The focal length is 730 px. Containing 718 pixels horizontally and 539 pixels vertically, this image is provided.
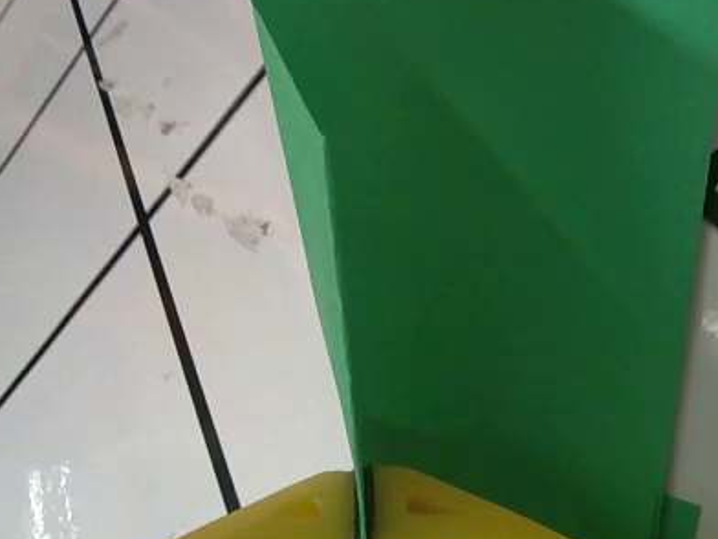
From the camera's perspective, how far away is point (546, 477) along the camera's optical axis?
0.320 ft

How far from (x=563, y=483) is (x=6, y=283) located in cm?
21.1

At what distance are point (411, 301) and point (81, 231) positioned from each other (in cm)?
14.4

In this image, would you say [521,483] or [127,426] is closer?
[521,483]

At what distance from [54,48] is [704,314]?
26.2 cm

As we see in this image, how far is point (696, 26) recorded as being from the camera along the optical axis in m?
0.103

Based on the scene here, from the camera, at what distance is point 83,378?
19.5cm

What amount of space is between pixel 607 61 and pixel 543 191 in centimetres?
2.2

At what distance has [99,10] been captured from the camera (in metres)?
0.257

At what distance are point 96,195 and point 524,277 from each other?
0.508 feet

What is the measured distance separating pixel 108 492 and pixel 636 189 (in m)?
0.137

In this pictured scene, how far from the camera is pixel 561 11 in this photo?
116 millimetres

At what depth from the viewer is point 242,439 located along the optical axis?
0.481 ft

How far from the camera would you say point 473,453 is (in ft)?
0.331

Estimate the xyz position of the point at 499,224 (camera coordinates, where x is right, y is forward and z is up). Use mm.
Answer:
(21, 110, 7)

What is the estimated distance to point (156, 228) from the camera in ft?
0.622

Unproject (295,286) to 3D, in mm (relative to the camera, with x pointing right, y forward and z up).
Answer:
(-13, 148, -3)

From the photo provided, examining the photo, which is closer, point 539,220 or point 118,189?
point 539,220

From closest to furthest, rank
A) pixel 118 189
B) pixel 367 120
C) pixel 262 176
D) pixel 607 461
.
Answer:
pixel 607 461
pixel 367 120
pixel 262 176
pixel 118 189

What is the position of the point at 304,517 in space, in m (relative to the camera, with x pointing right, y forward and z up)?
(-0.006, 0.078, -0.027)

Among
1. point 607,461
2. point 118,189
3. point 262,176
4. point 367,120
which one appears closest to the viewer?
point 607,461

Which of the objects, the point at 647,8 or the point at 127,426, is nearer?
the point at 647,8

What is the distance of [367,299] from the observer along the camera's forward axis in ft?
0.357
